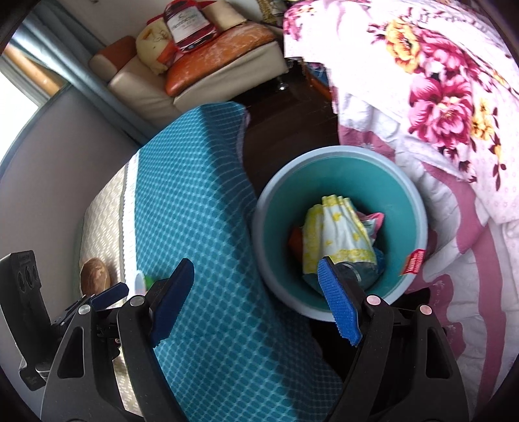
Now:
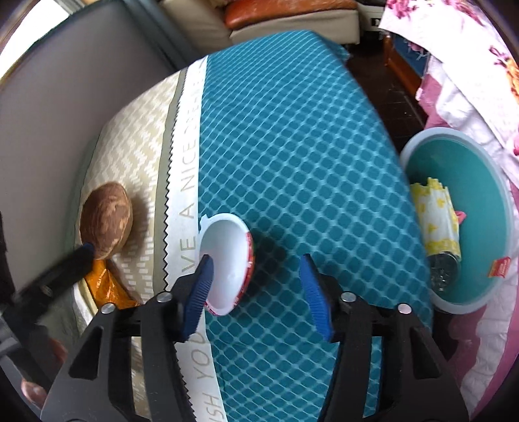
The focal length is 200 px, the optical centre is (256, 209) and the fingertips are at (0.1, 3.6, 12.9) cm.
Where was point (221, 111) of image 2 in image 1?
[143, 203]
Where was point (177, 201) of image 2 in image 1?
[128, 265]
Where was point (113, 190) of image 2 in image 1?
[96, 262]
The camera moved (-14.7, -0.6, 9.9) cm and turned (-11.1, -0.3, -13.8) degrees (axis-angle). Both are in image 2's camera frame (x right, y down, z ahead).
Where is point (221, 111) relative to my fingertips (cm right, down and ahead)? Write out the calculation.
In image 1: (143, 203)
Lens distortion: too large to triangulate
Depth ≈ 21.3 cm
Right of the camera ≈ -4.1 cm
Down from the camera ≈ -11.6 cm
Offset = (right, down, depth) - fingertips = (-4.1, -11.6, 21.3) - (0.1, 3.6, 12.9) = (-4.2, -15.2, 8.4) cm
Between the fingers? no
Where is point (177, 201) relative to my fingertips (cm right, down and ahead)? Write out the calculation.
In image 1: (128, 265)
Lens distortion: too large to triangulate
Depth ≈ 19.3 cm
Right of the camera ≈ -8.0 cm
Down from the camera ≈ -0.8 cm
Offset = (right, down, depth) - fingertips = (-8.0, -0.8, 19.3) - (0.1, 3.6, 12.9) = (-8.1, -4.4, 6.4) cm
Between the fingers? no
